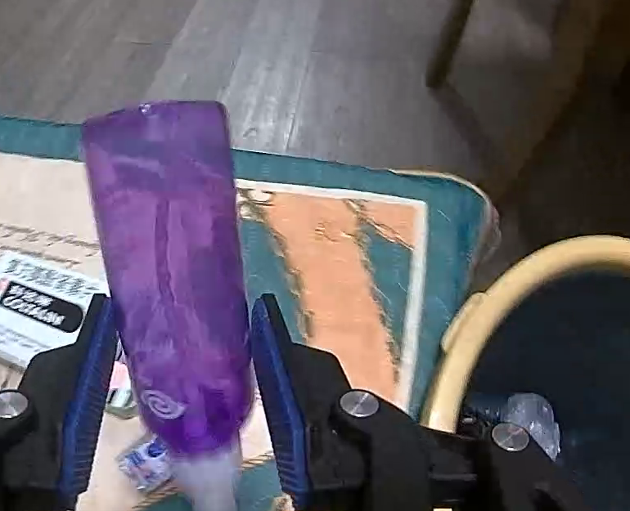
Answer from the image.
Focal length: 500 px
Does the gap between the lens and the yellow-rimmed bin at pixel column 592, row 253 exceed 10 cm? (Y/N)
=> Y
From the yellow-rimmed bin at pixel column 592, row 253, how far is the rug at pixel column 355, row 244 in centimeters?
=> 16.1 cm
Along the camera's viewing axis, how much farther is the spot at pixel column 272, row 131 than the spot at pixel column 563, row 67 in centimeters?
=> 34.5 cm
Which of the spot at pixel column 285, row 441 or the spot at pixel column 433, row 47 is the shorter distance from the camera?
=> The spot at pixel column 285, row 441
